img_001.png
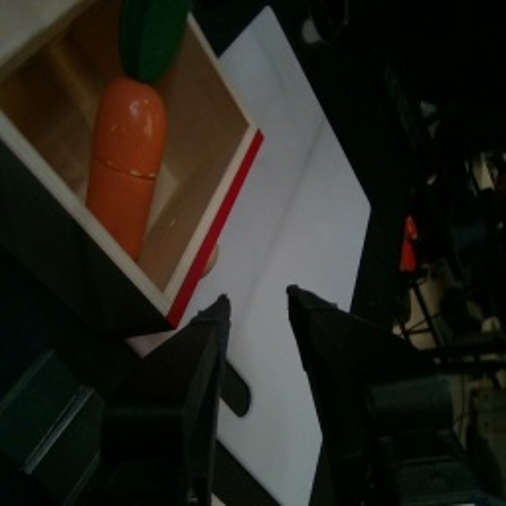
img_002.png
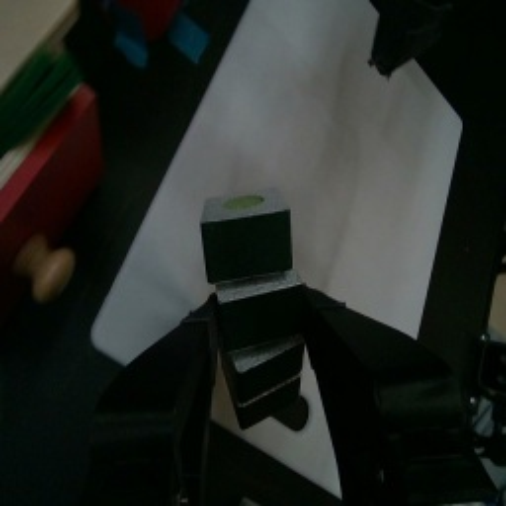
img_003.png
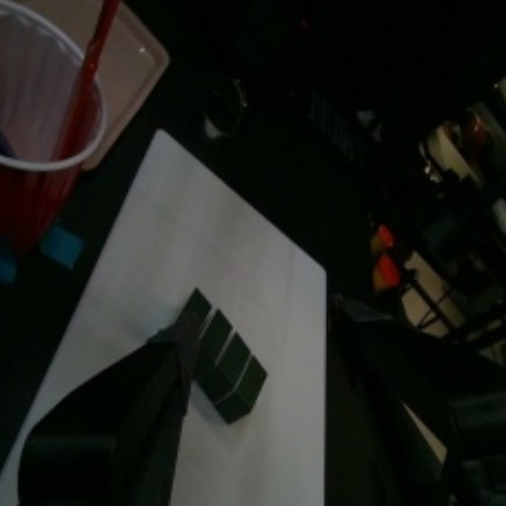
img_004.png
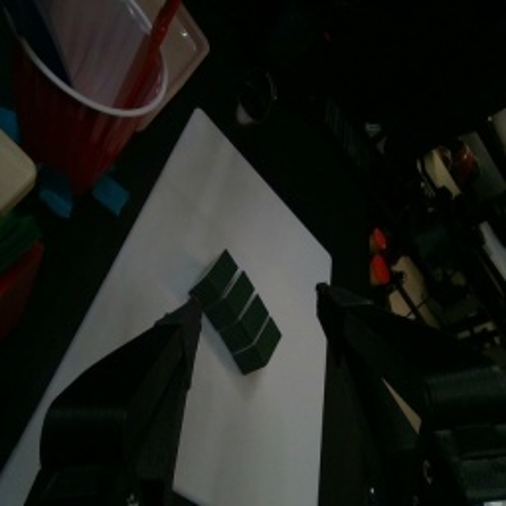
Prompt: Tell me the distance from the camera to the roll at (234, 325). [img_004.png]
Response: 30.9 centimeters

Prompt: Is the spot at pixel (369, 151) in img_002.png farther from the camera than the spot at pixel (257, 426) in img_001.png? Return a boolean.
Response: true

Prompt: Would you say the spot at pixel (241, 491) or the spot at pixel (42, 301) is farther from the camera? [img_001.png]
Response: the spot at pixel (241, 491)

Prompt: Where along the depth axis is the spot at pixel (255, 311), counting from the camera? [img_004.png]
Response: 31.9 centimeters

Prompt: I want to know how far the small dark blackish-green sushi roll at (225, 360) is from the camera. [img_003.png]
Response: 30.9 centimeters

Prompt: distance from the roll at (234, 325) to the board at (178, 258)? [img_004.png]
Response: 7.9 centimeters

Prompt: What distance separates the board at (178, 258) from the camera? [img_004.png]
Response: 32.5 centimeters

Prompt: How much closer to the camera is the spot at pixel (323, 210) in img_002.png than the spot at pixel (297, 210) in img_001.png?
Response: 7.0 centimeters

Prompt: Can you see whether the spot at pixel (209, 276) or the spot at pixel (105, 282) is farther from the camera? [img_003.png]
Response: the spot at pixel (209, 276)

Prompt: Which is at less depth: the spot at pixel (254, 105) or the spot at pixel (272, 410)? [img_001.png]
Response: the spot at pixel (272, 410)

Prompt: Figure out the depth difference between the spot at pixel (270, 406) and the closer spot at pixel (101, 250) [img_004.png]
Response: 6.7 centimeters

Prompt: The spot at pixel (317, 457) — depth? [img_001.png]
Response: 32.1 centimeters

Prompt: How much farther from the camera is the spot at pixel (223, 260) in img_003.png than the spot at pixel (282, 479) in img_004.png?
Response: 8.2 centimeters

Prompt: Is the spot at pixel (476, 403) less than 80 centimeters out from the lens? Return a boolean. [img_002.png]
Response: true

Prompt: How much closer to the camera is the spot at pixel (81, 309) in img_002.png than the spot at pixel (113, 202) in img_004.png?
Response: 8.1 centimeters

